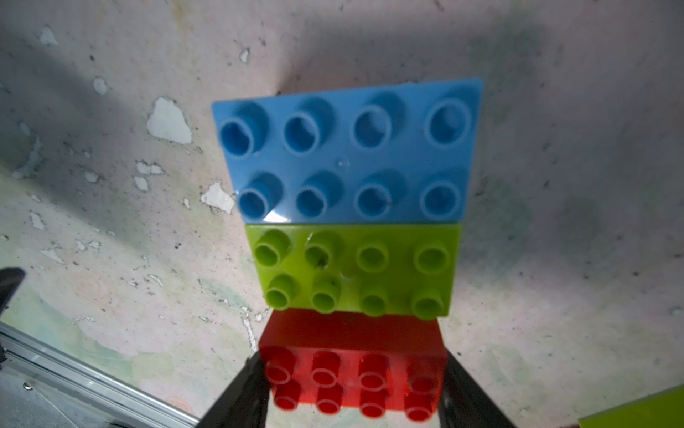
Measure how far the red brick is from the gripper's fingertips. Reply in plain English.
I'd put it at 0.013 m.

